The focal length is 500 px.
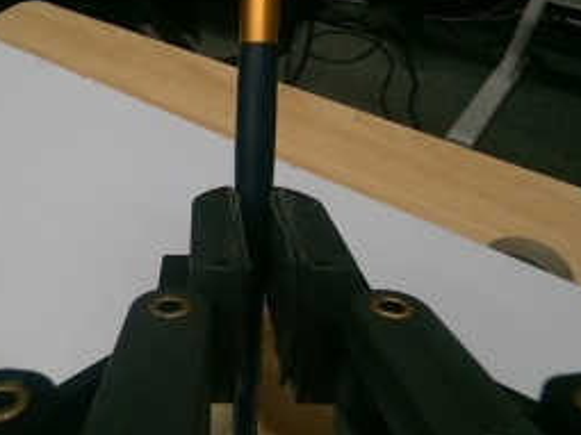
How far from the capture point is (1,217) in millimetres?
290

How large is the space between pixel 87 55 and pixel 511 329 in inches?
15.90

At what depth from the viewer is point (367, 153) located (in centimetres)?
37.2

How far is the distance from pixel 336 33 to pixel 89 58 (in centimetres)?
146.5

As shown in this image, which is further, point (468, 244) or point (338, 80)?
point (338, 80)

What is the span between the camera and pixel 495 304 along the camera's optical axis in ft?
0.90

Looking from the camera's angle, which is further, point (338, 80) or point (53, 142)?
point (338, 80)

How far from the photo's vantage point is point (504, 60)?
1569 mm

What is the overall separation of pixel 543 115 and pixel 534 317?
1.46m

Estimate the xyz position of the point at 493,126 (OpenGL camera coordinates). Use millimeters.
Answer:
(564, 258, -1505)

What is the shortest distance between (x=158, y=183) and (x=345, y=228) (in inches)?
4.81

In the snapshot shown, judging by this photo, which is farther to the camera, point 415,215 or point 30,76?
point 30,76

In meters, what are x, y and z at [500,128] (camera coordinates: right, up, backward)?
(0.581, 0.251, -1.502)

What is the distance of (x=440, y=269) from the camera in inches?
11.23

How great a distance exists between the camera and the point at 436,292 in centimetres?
27.5

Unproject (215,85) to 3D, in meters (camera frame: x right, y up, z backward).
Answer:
(-0.065, 0.112, -0.417)

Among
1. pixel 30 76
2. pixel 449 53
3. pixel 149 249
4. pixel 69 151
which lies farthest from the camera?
pixel 449 53

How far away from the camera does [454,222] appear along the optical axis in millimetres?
336

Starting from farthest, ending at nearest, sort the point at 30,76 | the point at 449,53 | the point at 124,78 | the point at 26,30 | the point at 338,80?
the point at 449,53 > the point at 338,80 > the point at 26,30 > the point at 124,78 > the point at 30,76

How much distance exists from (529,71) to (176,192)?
1659 millimetres

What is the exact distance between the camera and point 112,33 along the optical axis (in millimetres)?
468

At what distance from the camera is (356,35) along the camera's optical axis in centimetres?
177.2

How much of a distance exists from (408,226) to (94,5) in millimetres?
1155
